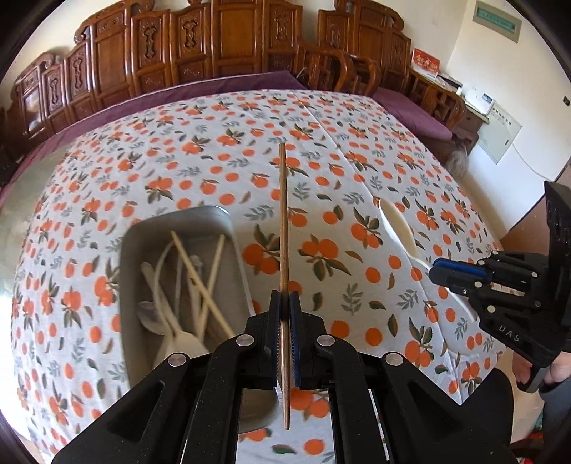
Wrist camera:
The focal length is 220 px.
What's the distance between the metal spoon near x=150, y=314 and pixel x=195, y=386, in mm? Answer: 154 millimetres.
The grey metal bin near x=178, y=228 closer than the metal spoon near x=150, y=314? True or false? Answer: False.
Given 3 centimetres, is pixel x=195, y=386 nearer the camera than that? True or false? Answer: False.
